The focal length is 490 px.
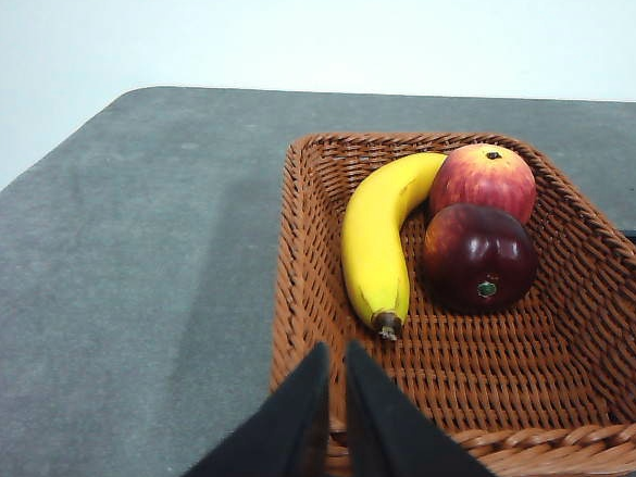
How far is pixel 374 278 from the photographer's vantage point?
26.6 cm

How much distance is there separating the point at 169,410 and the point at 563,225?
0.256 metres

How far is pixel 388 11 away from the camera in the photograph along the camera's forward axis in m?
0.641

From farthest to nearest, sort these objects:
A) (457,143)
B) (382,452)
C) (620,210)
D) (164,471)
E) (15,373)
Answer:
(620,210)
(457,143)
(15,373)
(164,471)
(382,452)

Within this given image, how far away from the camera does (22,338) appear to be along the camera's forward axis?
11.28 inches

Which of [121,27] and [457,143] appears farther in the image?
[121,27]

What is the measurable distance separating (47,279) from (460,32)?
57.5 cm

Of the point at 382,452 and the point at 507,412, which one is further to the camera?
the point at 507,412

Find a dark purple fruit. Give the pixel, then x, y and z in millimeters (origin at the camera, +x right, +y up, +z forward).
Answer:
(478, 254), at (88, -9, 266)

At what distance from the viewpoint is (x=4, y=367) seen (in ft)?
0.878

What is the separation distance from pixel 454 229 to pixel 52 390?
22.7 cm

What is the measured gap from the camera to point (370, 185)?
34.4cm

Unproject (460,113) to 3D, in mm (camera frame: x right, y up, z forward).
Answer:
(187, 164, 642)

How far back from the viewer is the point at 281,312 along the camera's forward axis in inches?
8.32

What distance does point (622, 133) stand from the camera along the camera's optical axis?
596 mm

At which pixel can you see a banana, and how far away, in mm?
(378, 242), 291 mm

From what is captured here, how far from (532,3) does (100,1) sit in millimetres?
553

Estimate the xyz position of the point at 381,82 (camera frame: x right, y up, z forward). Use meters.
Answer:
(0.089, 0.221, 0.692)

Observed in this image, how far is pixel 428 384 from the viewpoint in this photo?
24.9 cm

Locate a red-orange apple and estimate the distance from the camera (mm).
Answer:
(484, 178), 313 mm
